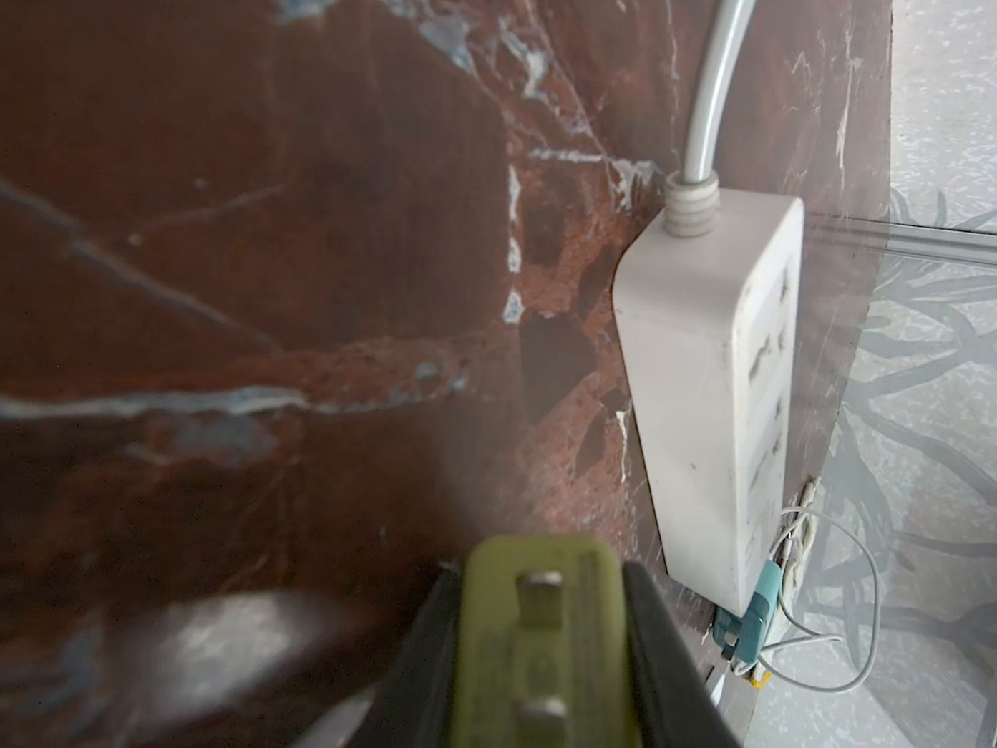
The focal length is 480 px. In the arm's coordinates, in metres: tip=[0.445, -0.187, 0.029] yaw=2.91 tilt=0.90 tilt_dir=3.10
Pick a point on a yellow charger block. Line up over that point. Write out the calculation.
Yellow charger block: at (542, 668)
Where the gripper would land: (490, 549)
Gap right in the picture ≈ -0.017 m (measured parallel to the ground, though from here the point appears right of the landing spot)
Gap up in the picture ≈ 0.007 m (measured parallel to the ground, though from here the point appears below the landing spot)
Picture right, in the arm's axes = (cos(yaw), sin(yaw)) = (cos(2.91), sin(2.91)) = (-0.973, 0.230)
Picture up, in the arm's axes = (-sin(yaw), cos(yaw)) = (-0.230, -0.973)
Move = gap right × picture right + gap up × picture up = -0.017 × (-0.973, 0.230) + 0.007 × (-0.230, -0.973) = (0.015, -0.011) m
New position = tip + move = (0.445, -0.187) + (0.015, -0.011) = (0.460, -0.198) m
Distance to move = √(0.015² + (-0.011)²) = 0.019 m
Lined up to begin with (within 0.02 m)? 0.019 < 0.02, so yes
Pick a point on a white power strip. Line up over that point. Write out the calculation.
White power strip: at (703, 293)
Where the gripper would land: (490, 549)
Gap right in the picture ≈ 0.044 m
Gap up in the picture ≈ 0.048 m
Picture right, in the arm's axes = (cos(yaw), sin(yaw)) = (cos(2.91), sin(2.91)) = (-0.973, 0.230)
Picture up, in the arm's axes = (-sin(yaw), cos(yaw)) = (-0.230, -0.973)
Move = gap right × picture right + gap up × picture up = 0.044 × (-0.973, 0.230) + 0.048 × (-0.230, -0.973) = (-0.054, -0.037) m
New position = tip + move = (0.445, -0.187) + (-0.054, -0.037) = (0.391, -0.224) m
Distance to move = √((-0.054)² + (-0.037)²) = 0.065 m
Lined up to begin with (within 0.02 m)? 0.065 ≥ 0.02, so no
